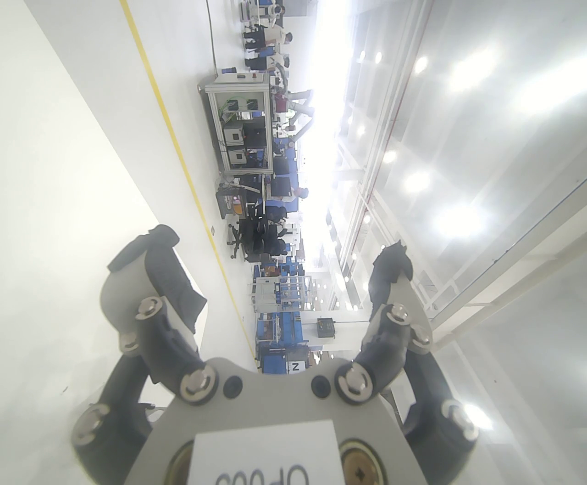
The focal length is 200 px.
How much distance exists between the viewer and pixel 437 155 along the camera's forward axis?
445.6 cm

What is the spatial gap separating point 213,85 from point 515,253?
521.1 cm

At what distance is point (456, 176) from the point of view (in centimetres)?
412.6

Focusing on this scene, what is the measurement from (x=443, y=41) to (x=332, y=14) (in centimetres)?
260.0

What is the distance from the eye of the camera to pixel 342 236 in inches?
306.77

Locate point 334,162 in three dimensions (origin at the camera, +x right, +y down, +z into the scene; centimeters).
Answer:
(170.8, -259.1, 674.0)

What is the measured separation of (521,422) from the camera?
3.37 metres

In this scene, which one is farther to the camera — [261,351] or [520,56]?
[261,351]

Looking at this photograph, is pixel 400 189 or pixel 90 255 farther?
pixel 400 189

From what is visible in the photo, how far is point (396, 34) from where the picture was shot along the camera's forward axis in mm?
4957

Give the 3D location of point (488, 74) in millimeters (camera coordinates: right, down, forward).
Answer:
(3446, -2788, 3426)

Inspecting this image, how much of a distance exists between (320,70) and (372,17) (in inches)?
63.22

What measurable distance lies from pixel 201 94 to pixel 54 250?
315.9cm

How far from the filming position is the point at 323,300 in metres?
7.36

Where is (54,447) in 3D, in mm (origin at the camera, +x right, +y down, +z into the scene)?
(-330, 298, 296)

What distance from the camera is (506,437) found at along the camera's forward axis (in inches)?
139.81

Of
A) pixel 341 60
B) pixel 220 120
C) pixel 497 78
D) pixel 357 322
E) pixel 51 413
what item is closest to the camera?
pixel 51 413

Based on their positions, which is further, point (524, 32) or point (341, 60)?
point (341, 60)

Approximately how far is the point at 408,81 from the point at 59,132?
22.432 ft

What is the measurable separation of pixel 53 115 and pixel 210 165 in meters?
2.91

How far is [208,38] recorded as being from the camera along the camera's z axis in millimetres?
3004

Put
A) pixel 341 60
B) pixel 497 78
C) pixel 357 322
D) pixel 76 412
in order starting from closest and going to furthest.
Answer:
pixel 76 412 → pixel 497 78 → pixel 341 60 → pixel 357 322

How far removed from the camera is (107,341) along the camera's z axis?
39.4 cm
